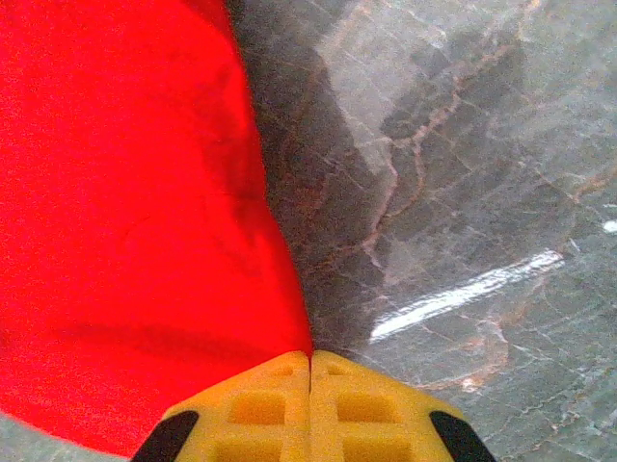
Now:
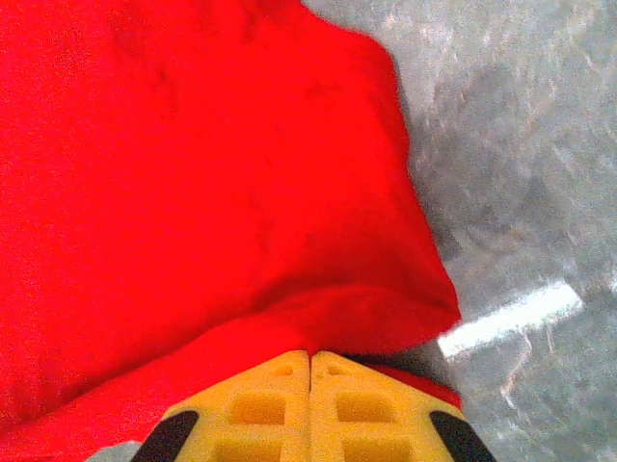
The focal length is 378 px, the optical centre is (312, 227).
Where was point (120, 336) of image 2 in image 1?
out of view
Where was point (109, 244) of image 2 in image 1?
out of view
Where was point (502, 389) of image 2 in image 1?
[366, 243]
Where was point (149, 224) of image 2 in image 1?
out of view
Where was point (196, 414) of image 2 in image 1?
on the gripper
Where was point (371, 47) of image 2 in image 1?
out of view
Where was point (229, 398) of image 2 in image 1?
on the gripper
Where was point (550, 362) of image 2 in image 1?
[420, 196]
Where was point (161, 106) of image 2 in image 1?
out of view
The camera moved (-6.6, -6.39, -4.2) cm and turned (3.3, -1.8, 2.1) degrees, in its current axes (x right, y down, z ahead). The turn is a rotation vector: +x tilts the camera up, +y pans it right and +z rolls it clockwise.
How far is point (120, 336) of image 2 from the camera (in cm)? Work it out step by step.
In image 1: out of view, so can't triangulate
Estimated depth ≈ 21.6 cm
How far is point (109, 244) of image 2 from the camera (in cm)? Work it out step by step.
In image 1: out of view, so can't triangulate
Estimated depth ≈ 21.2 cm
